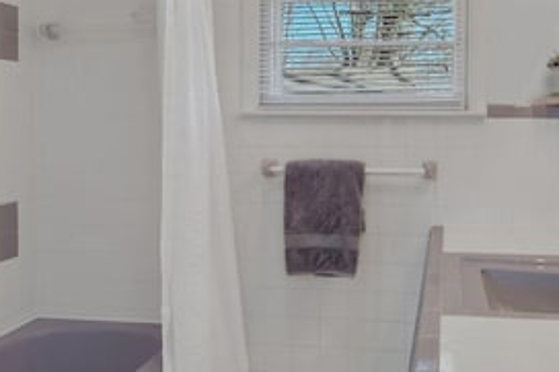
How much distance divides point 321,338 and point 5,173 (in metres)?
1.42

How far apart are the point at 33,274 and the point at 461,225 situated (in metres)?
1.80

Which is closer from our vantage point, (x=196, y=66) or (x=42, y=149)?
(x=196, y=66)

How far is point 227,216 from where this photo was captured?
2463mm

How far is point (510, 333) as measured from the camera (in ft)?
4.40

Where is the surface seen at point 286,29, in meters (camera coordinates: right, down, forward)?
(0.03, -0.64, 2.60)

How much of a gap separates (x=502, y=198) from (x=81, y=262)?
1.75m

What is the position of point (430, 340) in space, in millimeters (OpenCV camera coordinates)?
(287, 286, 1279)

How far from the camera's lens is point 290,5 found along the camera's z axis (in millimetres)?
2584

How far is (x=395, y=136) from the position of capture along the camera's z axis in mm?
2522

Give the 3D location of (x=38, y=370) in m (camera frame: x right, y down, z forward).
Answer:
(-0.96, 0.72, 2.72)

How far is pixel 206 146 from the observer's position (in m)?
2.31

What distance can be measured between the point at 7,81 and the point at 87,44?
0.36 metres

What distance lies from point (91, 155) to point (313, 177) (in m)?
0.98

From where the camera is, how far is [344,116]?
2.55m

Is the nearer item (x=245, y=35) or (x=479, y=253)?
(x=479, y=253)

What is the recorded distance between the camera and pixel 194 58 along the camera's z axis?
225 cm

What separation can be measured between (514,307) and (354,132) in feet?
3.01

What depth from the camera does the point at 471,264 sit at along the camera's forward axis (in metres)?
2.02

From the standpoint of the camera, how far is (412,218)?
2.55 meters
